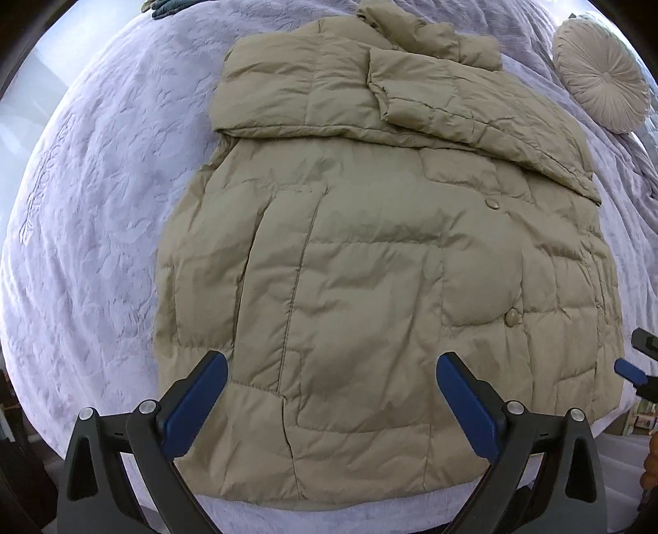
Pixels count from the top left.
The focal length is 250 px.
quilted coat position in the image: (370, 267)
